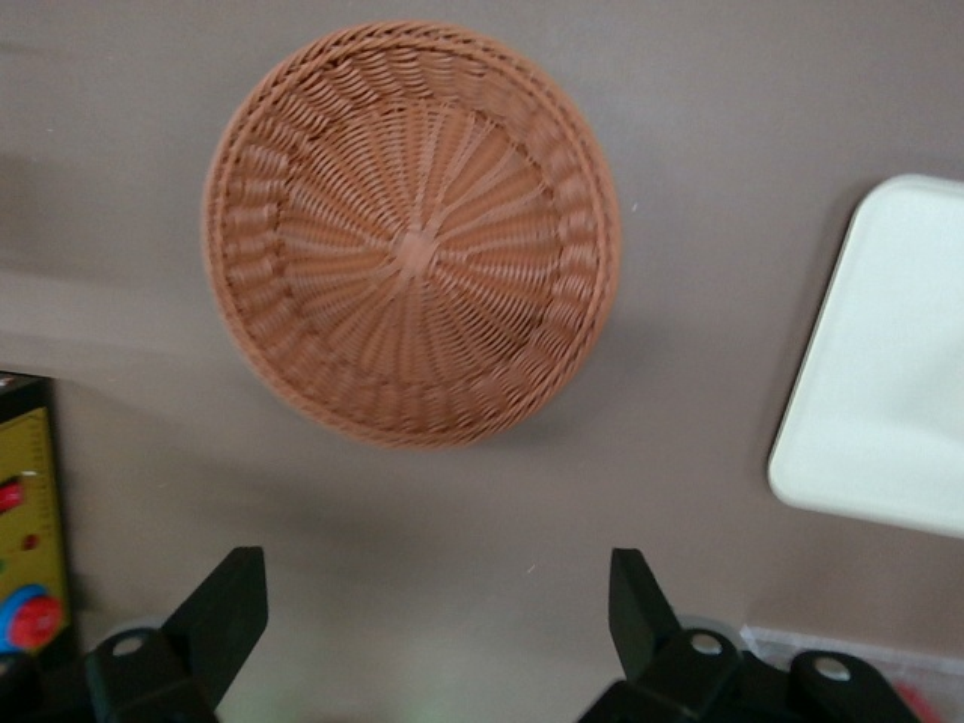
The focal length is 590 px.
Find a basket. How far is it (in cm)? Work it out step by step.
Location: (413, 214)
Edge pixels: (205, 234), (619, 234)
Span in pixels = 619 − 205 = 414 px
Physical span ≈ 29.2 cm
Distance from the camera = focal length × physical span ÷ span in pixels = 590 × 29.2 ÷ 414 = 41.6 cm
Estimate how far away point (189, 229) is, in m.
0.468
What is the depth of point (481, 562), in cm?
53.7
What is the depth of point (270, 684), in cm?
59.2
